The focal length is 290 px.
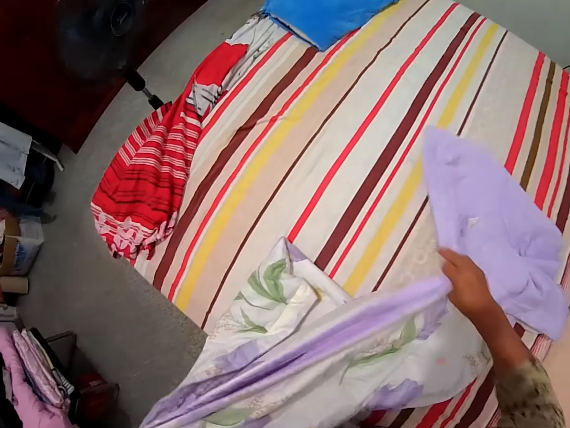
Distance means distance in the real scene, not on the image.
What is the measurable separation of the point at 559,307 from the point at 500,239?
0.296m

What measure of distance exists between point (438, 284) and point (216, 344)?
61.4 centimetres

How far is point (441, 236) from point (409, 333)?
0.216m

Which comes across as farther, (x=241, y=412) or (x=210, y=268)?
(x=210, y=268)

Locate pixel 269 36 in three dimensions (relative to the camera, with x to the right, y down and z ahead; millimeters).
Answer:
(-90, -716, 1032)

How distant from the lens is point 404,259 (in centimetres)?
77.6

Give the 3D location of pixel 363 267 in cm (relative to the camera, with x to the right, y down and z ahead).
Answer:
(21.6, 14.9, 78.4)

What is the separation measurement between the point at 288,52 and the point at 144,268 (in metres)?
0.932

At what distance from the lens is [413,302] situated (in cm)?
45.6

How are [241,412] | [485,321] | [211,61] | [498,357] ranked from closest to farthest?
[498,357]
[485,321]
[241,412]
[211,61]

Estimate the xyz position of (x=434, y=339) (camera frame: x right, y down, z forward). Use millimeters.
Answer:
(405, 351, 681)

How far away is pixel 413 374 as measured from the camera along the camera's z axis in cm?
62.4

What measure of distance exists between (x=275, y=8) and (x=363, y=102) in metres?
0.556

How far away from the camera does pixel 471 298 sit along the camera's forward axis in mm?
411

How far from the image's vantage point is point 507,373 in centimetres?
30.1

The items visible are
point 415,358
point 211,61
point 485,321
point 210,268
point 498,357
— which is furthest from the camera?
point 211,61

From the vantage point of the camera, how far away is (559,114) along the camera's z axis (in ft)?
2.426

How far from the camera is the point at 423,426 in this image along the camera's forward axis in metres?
0.655

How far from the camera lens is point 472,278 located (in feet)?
1.405

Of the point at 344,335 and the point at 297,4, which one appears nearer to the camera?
the point at 344,335

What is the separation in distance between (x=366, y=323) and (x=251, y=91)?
2.753ft

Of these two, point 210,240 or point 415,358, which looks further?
point 210,240

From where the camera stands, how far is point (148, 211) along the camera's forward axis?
0.887 meters
